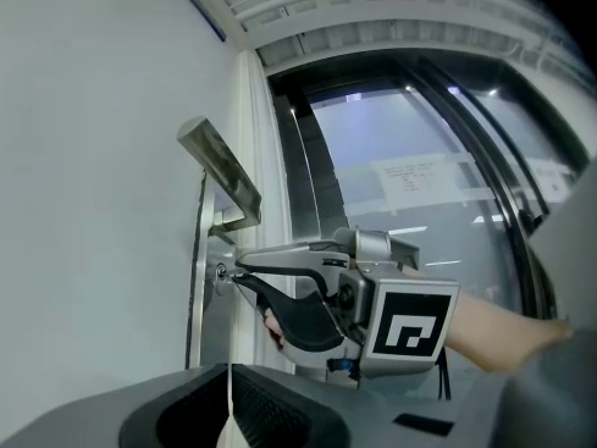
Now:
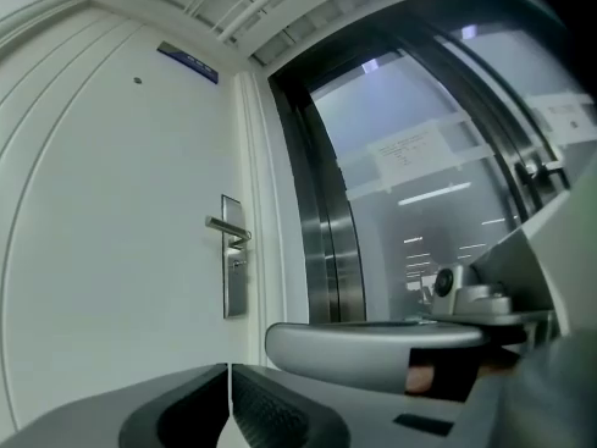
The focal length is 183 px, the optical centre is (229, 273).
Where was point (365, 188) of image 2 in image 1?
[367, 206]
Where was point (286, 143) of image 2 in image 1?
[280, 140]
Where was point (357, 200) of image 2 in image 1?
[356, 217]
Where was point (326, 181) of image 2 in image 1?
[319, 194]
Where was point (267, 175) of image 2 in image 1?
[272, 152]
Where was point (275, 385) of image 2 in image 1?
on the gripper
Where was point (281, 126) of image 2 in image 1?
[276, 122]
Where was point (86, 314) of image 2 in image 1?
out of view
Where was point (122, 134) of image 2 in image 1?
out of view
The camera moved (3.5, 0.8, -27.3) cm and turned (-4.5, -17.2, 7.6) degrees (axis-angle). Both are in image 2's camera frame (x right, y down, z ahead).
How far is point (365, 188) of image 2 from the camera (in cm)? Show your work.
Match in image 1: (367, 206)
Lens distortion: too large to triangulate
Depth by eye ≈ 66.1 cm
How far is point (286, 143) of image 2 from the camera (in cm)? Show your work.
Match in image 1: (280, 140)
Lens distortion: too large to triangulate
Depth by eye ≈ 85.1 cm
